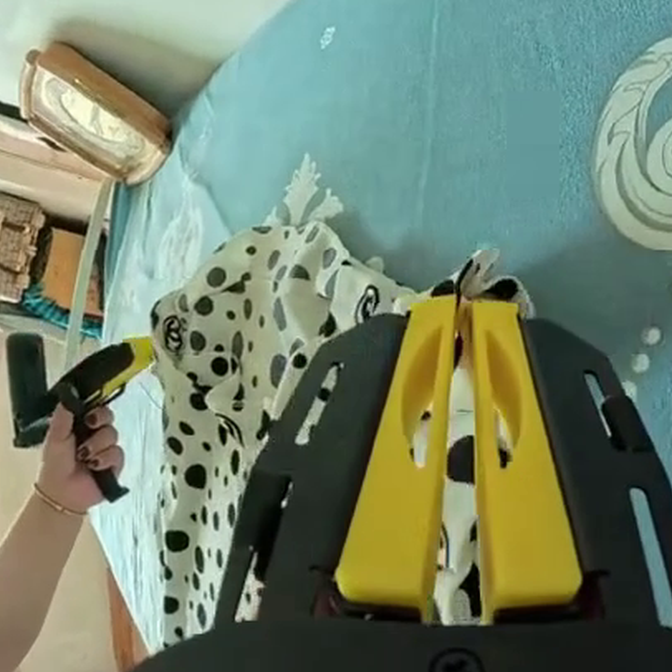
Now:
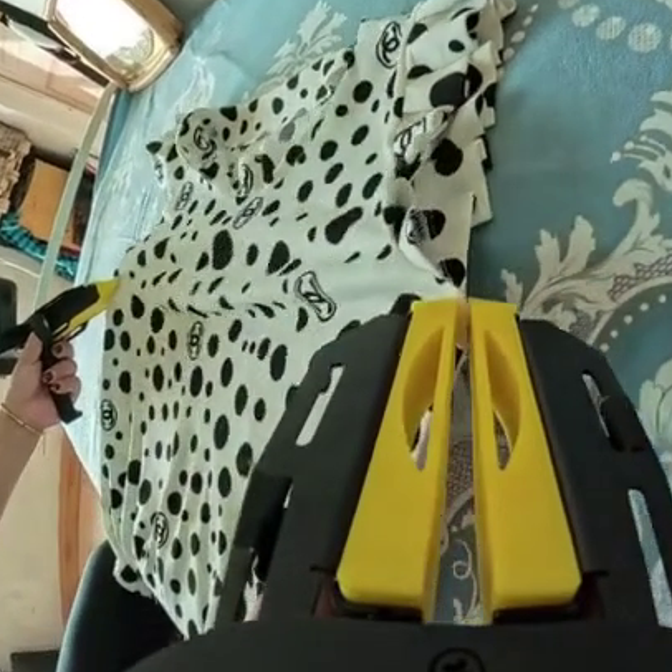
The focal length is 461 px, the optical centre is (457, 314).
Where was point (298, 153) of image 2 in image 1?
hidden
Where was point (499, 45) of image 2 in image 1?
hidden
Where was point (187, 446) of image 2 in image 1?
out of view
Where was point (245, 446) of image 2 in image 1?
out of view
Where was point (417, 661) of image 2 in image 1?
on the gripper
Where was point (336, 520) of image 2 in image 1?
on the gripper
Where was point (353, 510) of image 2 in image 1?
on the gripper
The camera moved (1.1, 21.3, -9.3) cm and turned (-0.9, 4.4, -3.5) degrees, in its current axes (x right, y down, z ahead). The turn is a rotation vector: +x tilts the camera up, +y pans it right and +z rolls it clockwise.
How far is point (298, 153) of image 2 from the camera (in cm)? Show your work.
In image 1: hidden, so can't triangulate
Depth by eye ≈ 37.8 cm
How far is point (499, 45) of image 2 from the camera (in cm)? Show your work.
In image 1: hidden, so can't triangulate
Depth by eye ≈ 27.3 cm
